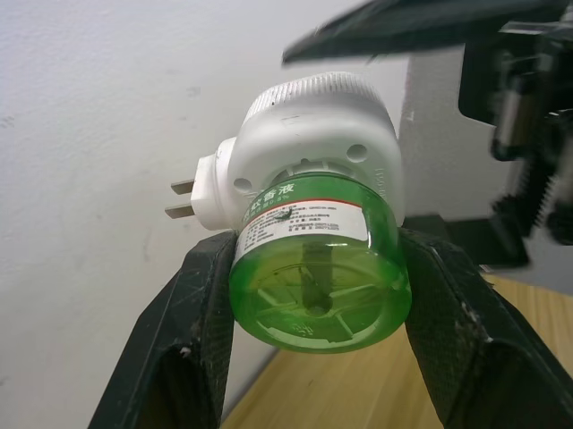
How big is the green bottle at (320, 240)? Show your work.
Physical size ≈ 4.5 cm
Endpoints: (320, 172), (320, 352)
Apparent size = 352 − 172 = 180 px
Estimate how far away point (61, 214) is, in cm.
21.0
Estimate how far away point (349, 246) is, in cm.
7.0
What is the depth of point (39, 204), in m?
0.199
